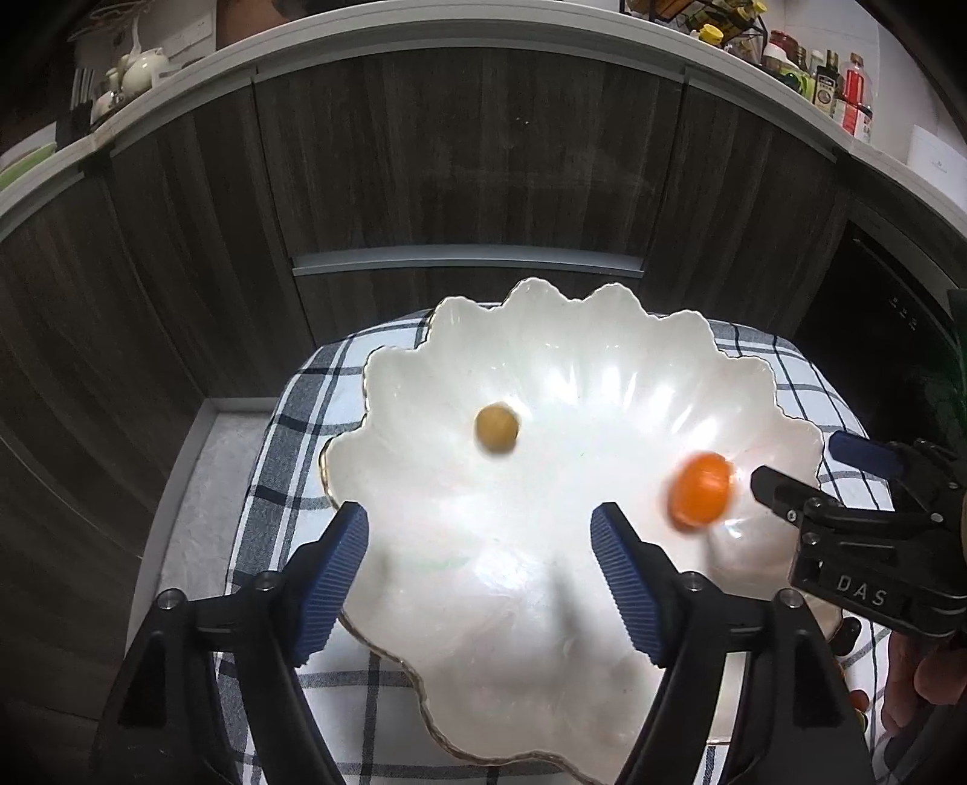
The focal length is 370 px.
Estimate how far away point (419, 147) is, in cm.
39.8
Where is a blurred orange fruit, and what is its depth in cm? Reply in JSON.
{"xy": [701, 490], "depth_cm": 17.9}
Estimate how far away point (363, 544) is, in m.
0.108
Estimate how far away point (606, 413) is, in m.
0.248
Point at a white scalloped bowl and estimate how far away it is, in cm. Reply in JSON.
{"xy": [605, 339], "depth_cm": 25.0}
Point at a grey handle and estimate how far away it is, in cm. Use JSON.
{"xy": [466, 263], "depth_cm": 53.7}
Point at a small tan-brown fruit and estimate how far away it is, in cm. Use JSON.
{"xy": [497, 427], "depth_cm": 22.0}
